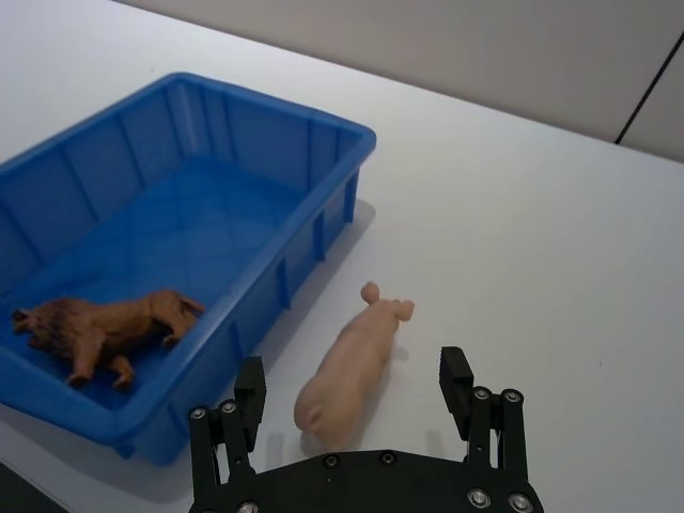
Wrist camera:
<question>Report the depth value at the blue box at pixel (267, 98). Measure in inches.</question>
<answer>12.4 inches</answer>
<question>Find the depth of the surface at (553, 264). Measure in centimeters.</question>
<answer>31.5 centimeters</answer>
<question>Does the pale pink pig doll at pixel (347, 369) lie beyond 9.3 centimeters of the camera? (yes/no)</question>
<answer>Yes</answer>
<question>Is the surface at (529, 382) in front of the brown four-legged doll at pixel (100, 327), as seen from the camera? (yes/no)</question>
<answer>No</answer>
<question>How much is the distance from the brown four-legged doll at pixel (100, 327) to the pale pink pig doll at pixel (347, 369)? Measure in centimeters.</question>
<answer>12.9 centimeters</answer>
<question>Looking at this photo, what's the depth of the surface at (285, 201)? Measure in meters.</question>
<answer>0.339 meters</answer>
